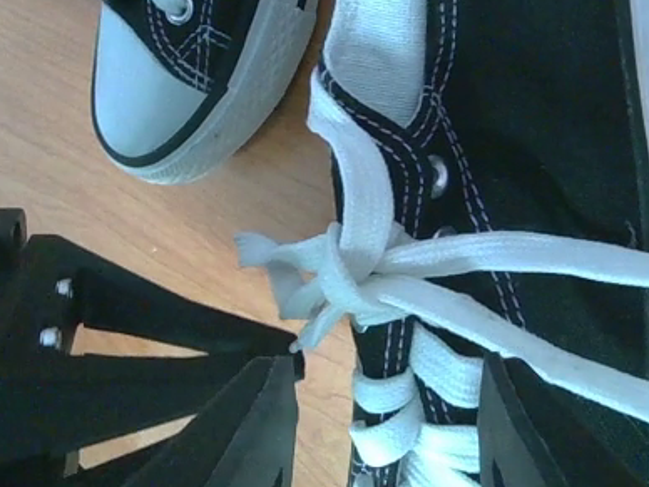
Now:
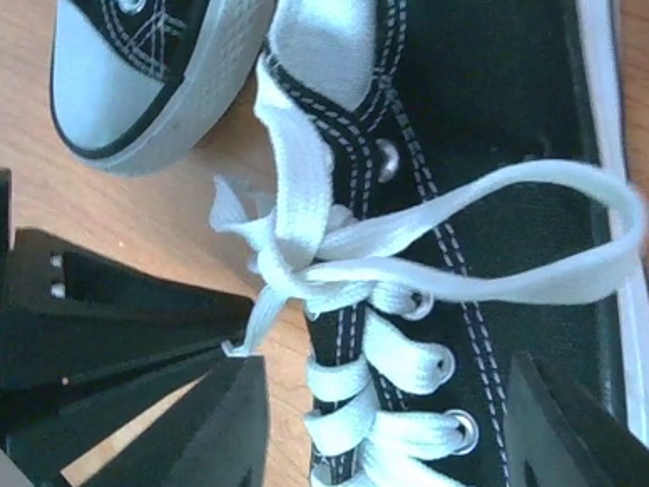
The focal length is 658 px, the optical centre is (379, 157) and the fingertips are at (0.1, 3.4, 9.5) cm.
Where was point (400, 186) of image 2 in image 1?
[449, 202]
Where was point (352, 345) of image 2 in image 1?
[399, 358]
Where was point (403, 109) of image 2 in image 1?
[452, 126]
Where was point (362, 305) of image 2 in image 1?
[410, 319]
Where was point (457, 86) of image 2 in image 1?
[506, 103]
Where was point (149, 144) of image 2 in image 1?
[191, 153]
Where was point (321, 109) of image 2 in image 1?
[376, 126]
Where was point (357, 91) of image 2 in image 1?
[408, 107]
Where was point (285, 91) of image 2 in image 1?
[340, 107]
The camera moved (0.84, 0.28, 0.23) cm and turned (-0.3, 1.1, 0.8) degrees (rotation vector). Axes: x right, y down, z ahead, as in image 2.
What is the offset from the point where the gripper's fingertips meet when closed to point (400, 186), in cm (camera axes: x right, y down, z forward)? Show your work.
In image 1: (449, 202)
Lens distortion: small
With the camera's turn undone = (449, 202) rotated by (0.3, -1.1, -0.8) degrees = (437, 198)
Disparity in x = 437 - 400 = 37 px
Pixels from centre = 437 - 379 = 58 px
Depth = (focal length * move right - pixels from centre * move ahead) / disparity = (658 * 0.84 - 58 * 0.23) / 37 = (552.72 - 13.34) / 37 = 539.38 / 37 = 14.6 cm
Right of the camera = (x - centre x) * depth / focal length = (400 - 379) * 14.6 / 658 = 0.5 cm
Down from the camera = (y - centre y) * depth / focal length = (186 - 157) * 14.6 / 658 = 0.6 cm
From the fingertips = (right, down, depth) - fingertips = (0.5, 0.6, 14.6) - (0.1, 3.4, 9.5) = (0.4, -2.8, 5.1) cm
Between the fingers? no
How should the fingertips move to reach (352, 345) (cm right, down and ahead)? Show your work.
In image 1: (399, 358)
Lens distortion: small
With the camera's turn undone = (399, 358) rotated by (0.3, -1.1, -0.8) degrees = (389, 354)
Disparity in x = 389 - 352 = 37 px
Pixels from centre = 389 - 379 = 10 px
Depth = (focal length * move right - pixels from centre * move ahead) / disparity = (658 * 0.84 - 10 * 0.23) / 37 = (552.72 - 2.3) / 37 = 550.42 / 37 = 14.9 cm
Right of the camera = (x - centre x) * depth / focal length = (352 - 379) * 14.9 / 658 = -0.6 cm
Down from the camera = (y - centre y) * depth / focal length = (345 - 157) * 14.9 / 658 = 4.3 cm
From the fingertips = (right, down, depth) - fingertips = (-0.6, 4.3, 14.9) - (0.1, 3.4, 9.5) = (-0.7, 0.9, 5.4) cm
Between the fingers? no
